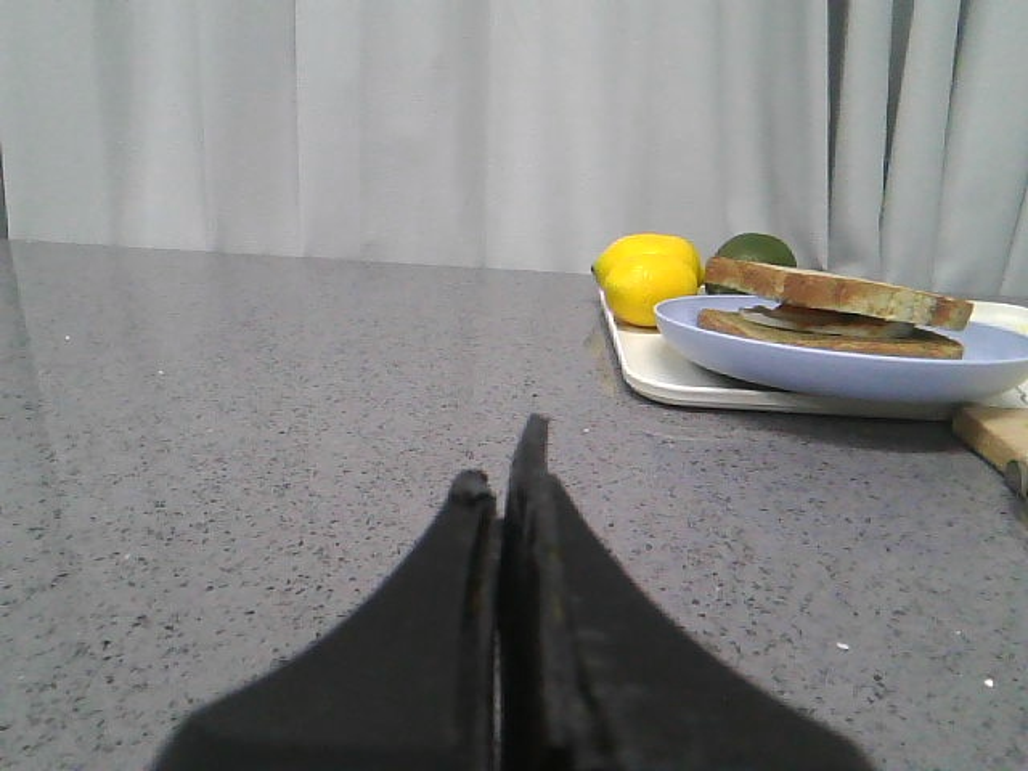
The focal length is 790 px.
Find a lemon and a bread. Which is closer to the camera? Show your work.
Lemon: pixel (640, 281), depth ≈ 57.5 cm
Bread: pixel (787, 285), depth ≈ 43.9 cm
Comparison: 43.9 < 57.5
Closer: bread
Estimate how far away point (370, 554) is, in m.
0.30
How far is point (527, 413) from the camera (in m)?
0.44
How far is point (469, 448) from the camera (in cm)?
39.1
